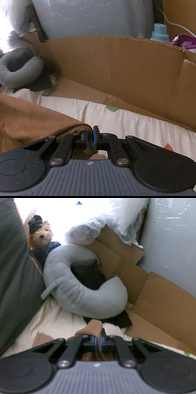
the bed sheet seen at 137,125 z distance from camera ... 27.3cm
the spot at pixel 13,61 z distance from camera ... 45.1cm
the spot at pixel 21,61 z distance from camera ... 47.9cm
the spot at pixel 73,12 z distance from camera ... 27.7cm
